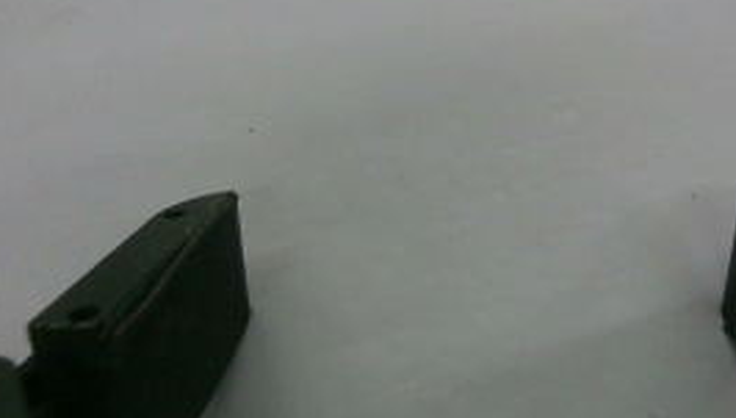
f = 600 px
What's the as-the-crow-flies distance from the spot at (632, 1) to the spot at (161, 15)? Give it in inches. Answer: ~4.9in
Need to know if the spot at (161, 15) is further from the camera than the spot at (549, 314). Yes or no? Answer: yes
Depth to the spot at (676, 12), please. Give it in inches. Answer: Somewhere near 5.8in.
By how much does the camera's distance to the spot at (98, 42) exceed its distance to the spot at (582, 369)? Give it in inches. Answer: Around 1.8in, I think.
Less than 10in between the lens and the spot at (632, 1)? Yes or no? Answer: yes
